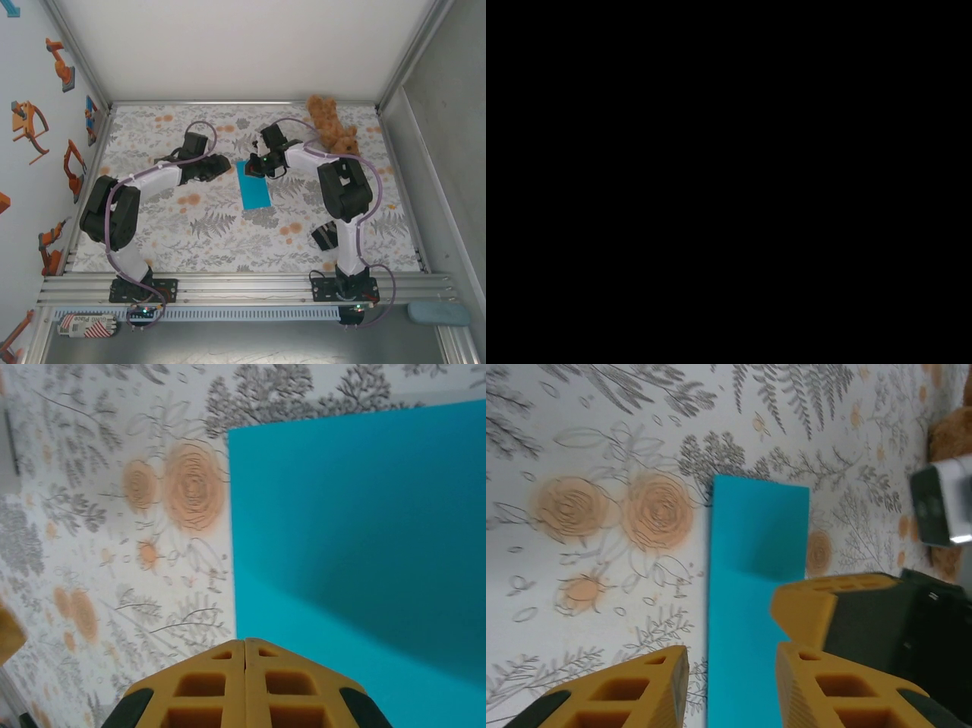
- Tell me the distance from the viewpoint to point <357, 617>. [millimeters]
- 99 millimeters
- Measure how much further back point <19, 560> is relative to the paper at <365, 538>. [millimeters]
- 235 millimeters
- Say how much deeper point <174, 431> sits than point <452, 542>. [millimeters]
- 58 millimeters
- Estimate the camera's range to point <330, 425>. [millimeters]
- 92 millimeters
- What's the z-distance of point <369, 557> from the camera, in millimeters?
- 93 millimeters
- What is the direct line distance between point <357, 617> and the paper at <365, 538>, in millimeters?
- 27 millimeters
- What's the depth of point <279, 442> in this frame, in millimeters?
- 102 millimeters
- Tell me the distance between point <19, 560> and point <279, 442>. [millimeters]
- 347 millimeters
